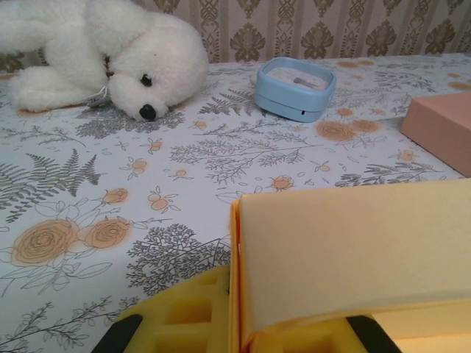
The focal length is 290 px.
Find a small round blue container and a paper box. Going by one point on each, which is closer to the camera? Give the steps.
Small round blue container: at (296, 103), depth ≈ 32.3 cm
Paper box: at (437, 121), depth ≈ 27.7 cm
Depths: 27.7 < 32.3
Answer: paper box
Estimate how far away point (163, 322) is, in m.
0.062
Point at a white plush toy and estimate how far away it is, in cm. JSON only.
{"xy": [154, 51], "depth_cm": 29.1}
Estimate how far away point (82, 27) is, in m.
0.296
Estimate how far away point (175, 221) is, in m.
0.212
